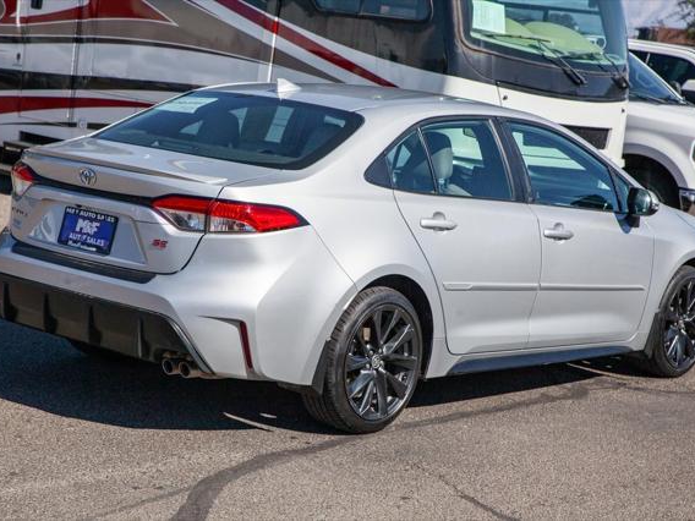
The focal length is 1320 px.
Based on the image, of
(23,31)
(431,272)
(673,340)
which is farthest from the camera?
(23,31)

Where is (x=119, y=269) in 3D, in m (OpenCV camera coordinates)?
(-0.96, 0.04, 5.57)

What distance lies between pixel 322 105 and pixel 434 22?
419 cm

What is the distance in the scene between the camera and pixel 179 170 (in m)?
5.60

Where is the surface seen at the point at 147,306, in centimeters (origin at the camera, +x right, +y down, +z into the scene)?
(-82, 19, 543)

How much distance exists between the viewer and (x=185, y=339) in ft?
17.8

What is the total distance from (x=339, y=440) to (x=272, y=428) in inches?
12.8

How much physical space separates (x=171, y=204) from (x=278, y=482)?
121 cm

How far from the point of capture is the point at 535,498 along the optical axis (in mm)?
5355

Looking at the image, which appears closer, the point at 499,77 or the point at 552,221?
the point at 552,221

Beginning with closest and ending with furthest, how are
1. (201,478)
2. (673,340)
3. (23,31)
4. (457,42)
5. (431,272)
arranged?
(201,478)
(431,272)
(673,340)
(457,42)
(23,31)

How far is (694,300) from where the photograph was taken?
798 cm

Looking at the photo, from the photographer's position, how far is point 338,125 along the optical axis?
617cm

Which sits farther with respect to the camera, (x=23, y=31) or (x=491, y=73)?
(x=23, y=31)

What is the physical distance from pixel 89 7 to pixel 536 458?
766 centimetres

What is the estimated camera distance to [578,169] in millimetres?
7255

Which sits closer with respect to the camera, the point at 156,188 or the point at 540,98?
the point at 156,188

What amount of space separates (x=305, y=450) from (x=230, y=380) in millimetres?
1205

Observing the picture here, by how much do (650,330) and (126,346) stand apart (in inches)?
135

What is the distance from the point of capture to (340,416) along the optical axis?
5844 mm

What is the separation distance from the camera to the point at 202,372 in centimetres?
553

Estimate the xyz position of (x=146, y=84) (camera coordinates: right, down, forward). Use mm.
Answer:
(-1793, -1564, 11799)

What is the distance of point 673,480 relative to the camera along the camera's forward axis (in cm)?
581
